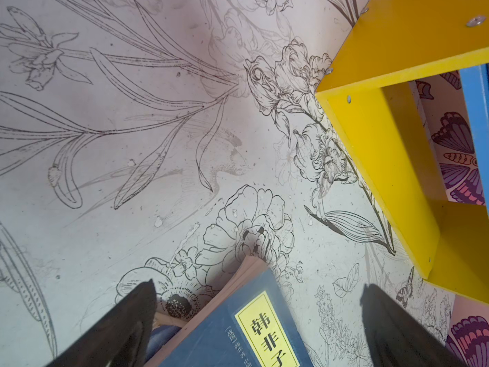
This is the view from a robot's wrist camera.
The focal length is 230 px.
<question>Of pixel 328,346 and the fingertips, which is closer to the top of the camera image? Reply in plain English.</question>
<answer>The fingertips are nearer the top of the camera image than pixel 328,346.</answer>
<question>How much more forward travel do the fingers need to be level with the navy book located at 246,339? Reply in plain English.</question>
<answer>Along where the gripper points, the separation between its tips and the navy book located at 246,339 is 4.9 cm.</answer>
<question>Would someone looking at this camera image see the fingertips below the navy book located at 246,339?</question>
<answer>No.</answer>
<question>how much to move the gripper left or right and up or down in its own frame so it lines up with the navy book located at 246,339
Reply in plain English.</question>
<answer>To center the navy book located at 246,339 on the tool axis, the gripper moves 0.8 cm to the left and 11.8 cm down.</answer>
